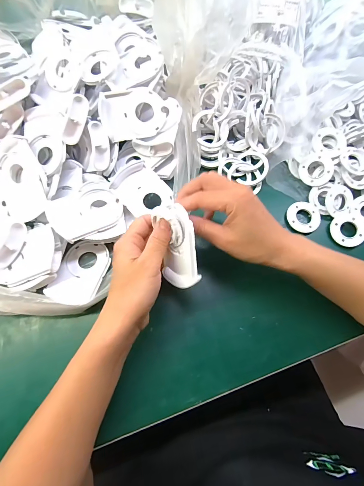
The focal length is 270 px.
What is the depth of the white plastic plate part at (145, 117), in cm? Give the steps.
Opposite edges: (99, 120), (180, 107)
Actual span ≈ 10.8 cm
Apparent span = √((180 - 99)² + (120 - 107)²) = 82 px
Depth = focal length × actual span / apparent span = 270 × 10.8 / 82 = 35.6 cm
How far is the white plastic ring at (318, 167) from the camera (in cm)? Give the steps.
Opposite edges: (298, 169), (334, 169)
Actual span ≈ 5.0 cm
Apparent span = 334 - 298 = 36 px
Depth = focal length × actual span / apparent span = 270 × 5.0 / 36 = 37.5 cm
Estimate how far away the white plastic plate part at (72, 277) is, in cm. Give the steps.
Opposite edges: (101, 243), (62, 304)
Actual span ≈ 8.7 cm
Apparent span = √((101 - 62)² + (304 - 243)²) = 72 px
Depth = focal length × actual span / apparent span = 270 × 8.7 / 72 = 32.6 cm
